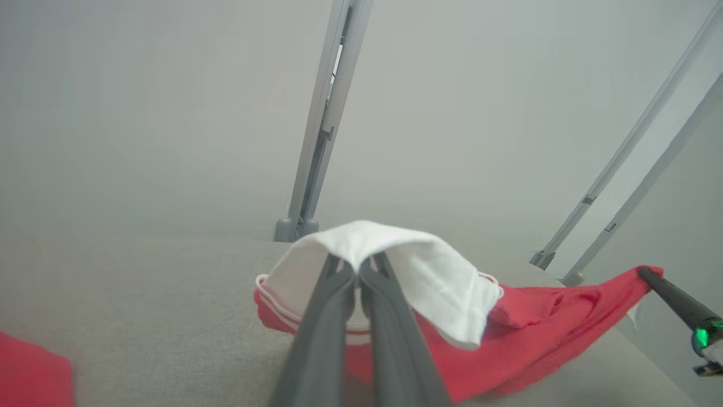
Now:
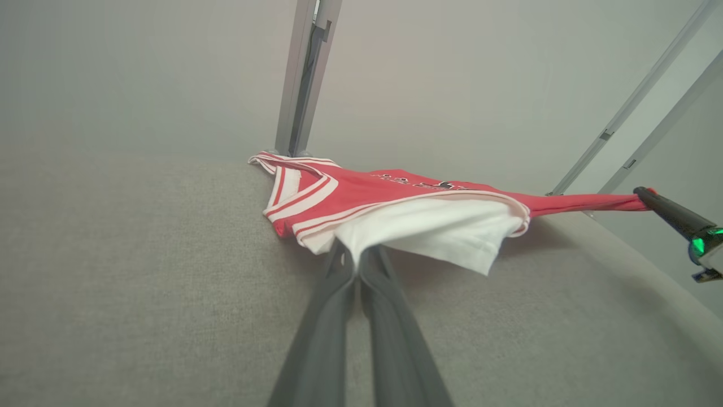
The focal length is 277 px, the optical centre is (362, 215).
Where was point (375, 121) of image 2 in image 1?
[371, 197]
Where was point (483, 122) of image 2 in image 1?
[467, 195]
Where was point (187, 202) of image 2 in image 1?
[222, 290]
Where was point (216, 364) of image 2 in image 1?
out of view
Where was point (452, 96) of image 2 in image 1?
[437, 176]
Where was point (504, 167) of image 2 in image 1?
[492, 231]
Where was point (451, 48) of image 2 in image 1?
[433, 141]
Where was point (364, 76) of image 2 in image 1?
[361, 164]
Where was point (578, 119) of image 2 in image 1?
[557, 189]
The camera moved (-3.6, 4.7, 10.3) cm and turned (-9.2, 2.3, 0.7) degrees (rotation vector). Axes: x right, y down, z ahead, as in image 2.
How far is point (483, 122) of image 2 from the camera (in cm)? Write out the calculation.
Same point in image 1: (467, 195)
Lens distortion: small
Corrected for the turn = (467, 195) rotated by (9.2, -2.3, -0.7) degrees = (456, 149)
Shift in x = 456 - 483 = -27 px
Pixels from centre = 456 - 362 = 94 px
Depth = (focal length * move right - pixels from centre * move ahead) / shift = (277 * (-3.6) - 94 * 10.3) / (-27) = (-997.2 - 968.2) / (-27) = -1965.4 / (-27) = 72.8 cm
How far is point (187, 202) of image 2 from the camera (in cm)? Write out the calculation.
Same point in image 1: (222, 290)
Lens distortion: small
Corrected for the turn = (222, 290) rotated by (9.2, -2.3, -0.7) degrees = (213, 247)
Shift in y = 247 - 202 = 45 px
Pixels from centre = 247 - 215 = 32 px
Depth = (focal length * move down - pixels from centre * move ahead) / shift = (277 * 4.7 - 32 * 10.3) / 45 = (1301.9 - 329.6) / 45 = 972.3 / 45 = 21.6 cm
